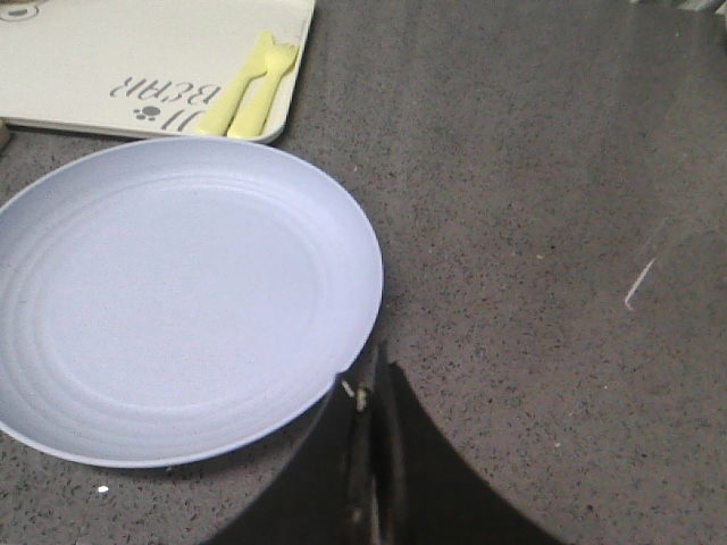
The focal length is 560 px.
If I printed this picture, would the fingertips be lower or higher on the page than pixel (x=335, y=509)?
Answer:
In the picture, the fingertips appear higher than pixel (x=335, y=509).
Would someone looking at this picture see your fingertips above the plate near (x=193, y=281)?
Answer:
No.
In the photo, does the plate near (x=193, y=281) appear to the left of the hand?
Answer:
Yes
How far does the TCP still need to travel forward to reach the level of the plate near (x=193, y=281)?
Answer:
I'd say 213 millimetres.
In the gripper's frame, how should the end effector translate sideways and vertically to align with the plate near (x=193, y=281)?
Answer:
You'd move 105 millimetres left and 60 millimetres down.
